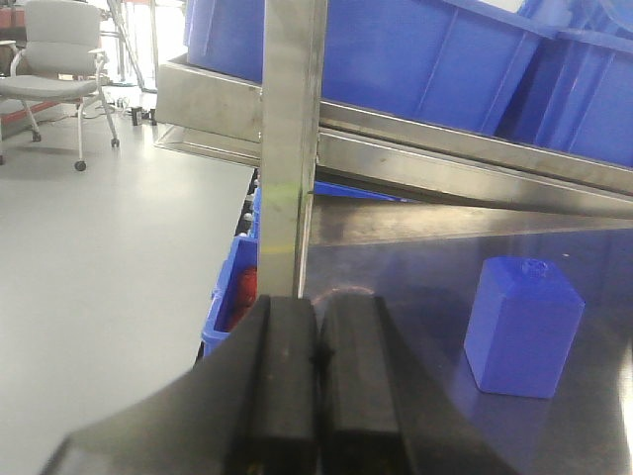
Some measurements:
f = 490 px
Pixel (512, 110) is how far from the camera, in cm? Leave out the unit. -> 69.4
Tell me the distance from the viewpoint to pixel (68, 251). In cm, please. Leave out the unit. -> 177.1
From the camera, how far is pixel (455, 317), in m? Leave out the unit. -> 0.365
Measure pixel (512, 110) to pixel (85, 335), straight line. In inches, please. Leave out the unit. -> 50.5
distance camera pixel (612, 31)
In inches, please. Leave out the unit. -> 23.1
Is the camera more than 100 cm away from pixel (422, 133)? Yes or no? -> no
